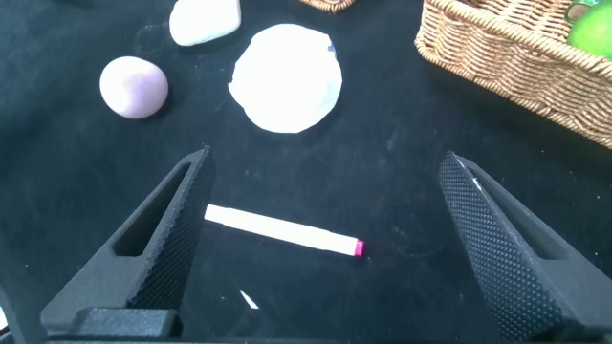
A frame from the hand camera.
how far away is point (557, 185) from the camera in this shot 0.227 meters
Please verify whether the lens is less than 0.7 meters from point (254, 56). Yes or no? yes
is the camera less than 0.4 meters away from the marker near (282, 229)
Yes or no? yes
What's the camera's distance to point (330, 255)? 0.256 meters
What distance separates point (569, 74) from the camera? 0.202 meters
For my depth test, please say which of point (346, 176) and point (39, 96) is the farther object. point (39, 96)
